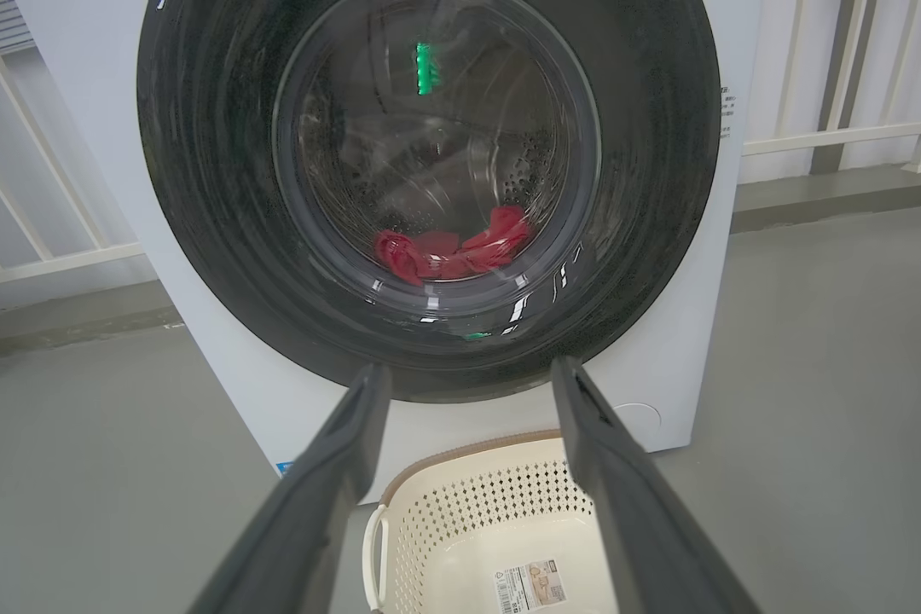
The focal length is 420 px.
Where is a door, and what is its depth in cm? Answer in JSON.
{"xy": [195, 171], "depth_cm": 30.3}
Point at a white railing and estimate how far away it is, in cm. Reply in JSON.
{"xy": [860, 128], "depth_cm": 102.2}
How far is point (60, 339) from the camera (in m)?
1.092
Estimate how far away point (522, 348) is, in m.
0.416
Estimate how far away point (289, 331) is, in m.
0.377
